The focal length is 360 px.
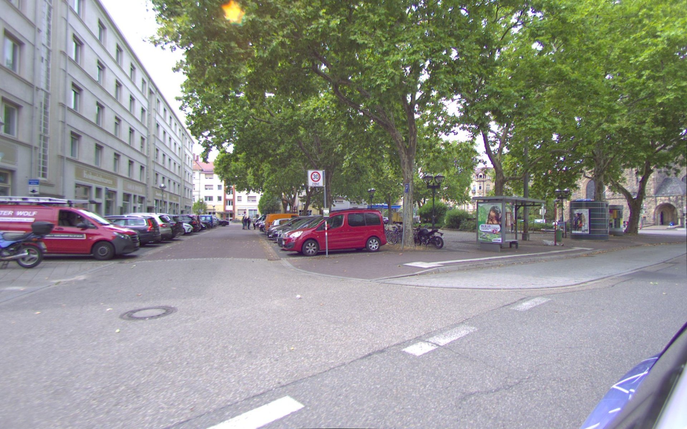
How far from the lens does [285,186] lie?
170 ft

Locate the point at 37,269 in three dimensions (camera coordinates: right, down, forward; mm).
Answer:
(-8369, 1566, 9852)

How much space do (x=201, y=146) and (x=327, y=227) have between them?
21.9m

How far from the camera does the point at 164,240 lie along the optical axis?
21.7 metres

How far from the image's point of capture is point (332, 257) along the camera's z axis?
1275 centimetres

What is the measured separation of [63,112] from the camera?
21.3 m

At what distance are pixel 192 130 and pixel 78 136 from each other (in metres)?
7.68

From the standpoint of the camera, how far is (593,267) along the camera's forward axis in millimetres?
11649

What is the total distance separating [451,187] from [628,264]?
5892 centimetres

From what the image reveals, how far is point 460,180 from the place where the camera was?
73.2 m

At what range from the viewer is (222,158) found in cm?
3328

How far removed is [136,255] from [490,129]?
19.4 metres

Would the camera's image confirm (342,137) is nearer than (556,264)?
No

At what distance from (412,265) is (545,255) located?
7.68 meters

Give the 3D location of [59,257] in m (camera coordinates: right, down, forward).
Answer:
(-10.05, 1.64, 12.79)

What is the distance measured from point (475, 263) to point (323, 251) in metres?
6.31

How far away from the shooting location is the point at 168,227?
20.5 meters

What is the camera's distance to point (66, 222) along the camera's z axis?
13.0 metres

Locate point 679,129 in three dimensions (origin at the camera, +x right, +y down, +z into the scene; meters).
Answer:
(29.61, -6.79, 30.91)

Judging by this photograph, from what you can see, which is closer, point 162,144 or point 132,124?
point 132,124

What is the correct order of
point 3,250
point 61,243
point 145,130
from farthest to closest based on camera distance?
point 145,130
point 61,243
point 3,250

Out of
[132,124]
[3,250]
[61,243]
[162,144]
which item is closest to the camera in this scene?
[3,250]

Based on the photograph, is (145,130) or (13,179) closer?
(13,179)
